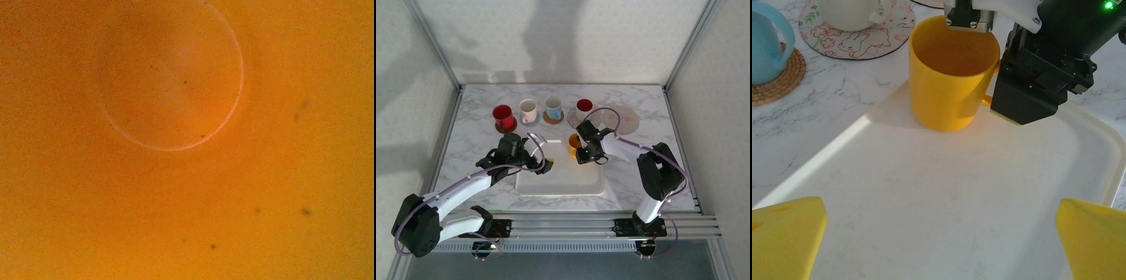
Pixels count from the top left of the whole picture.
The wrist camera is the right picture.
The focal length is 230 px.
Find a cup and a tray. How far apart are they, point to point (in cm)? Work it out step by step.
Cup: pixel (948, 76), depth ≈ 18.2 cm
Tray: pixel (945, 192), depth ≈ 23.7 cm
Offset in the image plane ≈ 10.6 cm
Depth offset = 23.7 - 18.2 = 5.5 cm
Distance = √(offset in the image plane² + depth offset²) = √(10.6² + 5.5²) = 11.9 cm
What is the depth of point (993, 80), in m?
0.314
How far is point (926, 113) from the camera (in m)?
0.239
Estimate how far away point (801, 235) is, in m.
0.081
